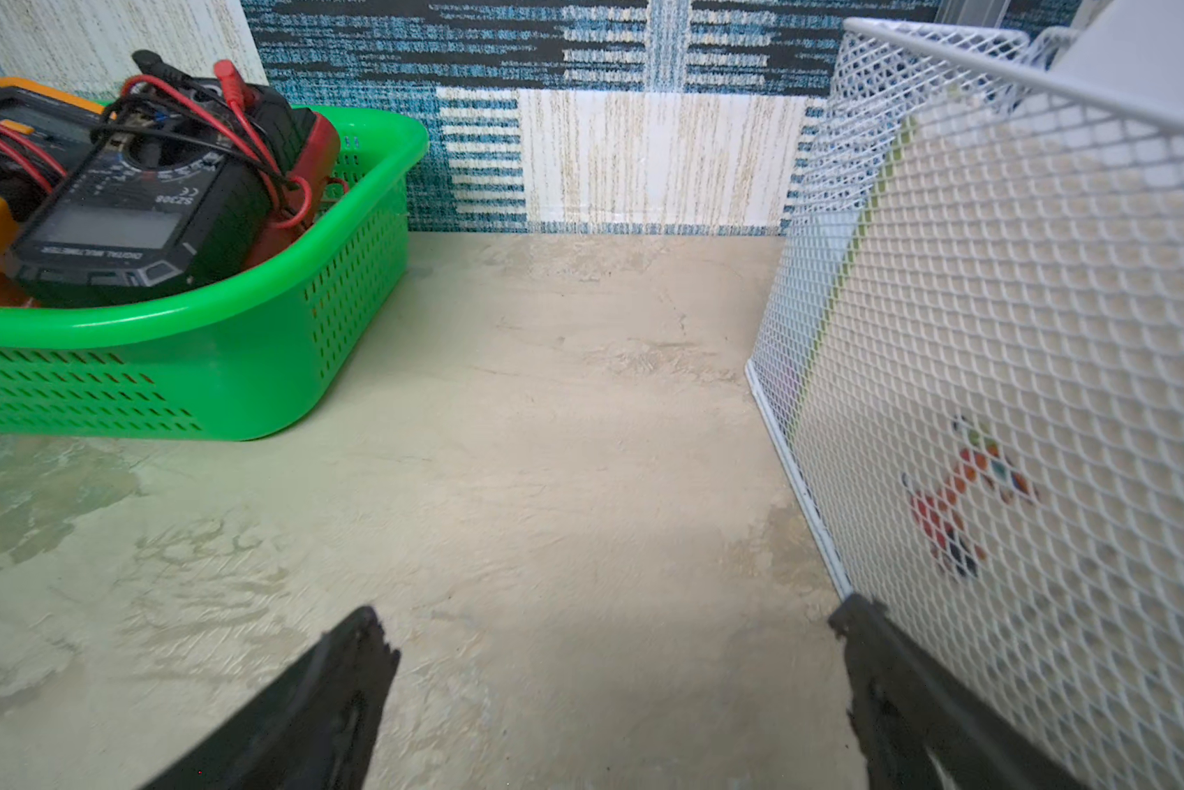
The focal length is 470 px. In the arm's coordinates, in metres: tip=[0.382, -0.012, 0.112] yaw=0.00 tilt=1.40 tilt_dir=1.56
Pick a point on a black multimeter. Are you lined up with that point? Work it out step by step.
Black multimeter: at (149, 223)
Going straight down, the gripper lands: below the picture
Error right in the picture ≈ -0.183 m
Error up in the picture ≈ 0.131 m
Picture right, in the arm's axes = (cos(yaw), sin(yaw)) = (cos(0.00), sin(0.00)) = (1.000, 0.000)
Picture up, in the arm's axes = (-sin(yaw), cos(yaw)) = (0.000, 1.000)
Move = error right · picture right + error up · picture up = -0.183 · (1.000, 0.000) + 0.131 · (0.000, 1.000) = (-0.183, 0.131) m
New position = tip + move = (0.382, -0.012) + (-0.183, 0.131) = (0.199, 0.119) m
Distance to move = √((-0.183)² + 0.131²) = 0.225 m
Lined up (within 0.02 m)? 0.225 ≥ 0.02, so no
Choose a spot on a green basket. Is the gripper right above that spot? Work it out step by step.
Green basket: at (219, 360)
Going straight down, the gripper lands: below the picture
Error right in the picture ≈ -0.172 m
Error up in the picture ≈ 0.119 m
Picture right, in the arm's axes = (cos(yaw), sin(yaw)) = (cos(0.00), sin(0.00)) = (1.000, 0.000)
Picture up, in the arm's axes = (-sin(yaw), cos(yaw)) = (0.000, 1.000)
Move = error right · picture right + error up · picture up = -0.172 · (1.000, 0.000) + 0.119 · (0.000, 1.000) = (-0.172, 0.119) m
New position = tip + move = (0.382, -0.012) + (-0.172, 0.119) = (0.210, 0.107) m
Distance to move = √((-0.172)² + 0.119²) = 0.209 m
Lined up (within 0.02 m)? 0.209 ≥ 0.02, so no
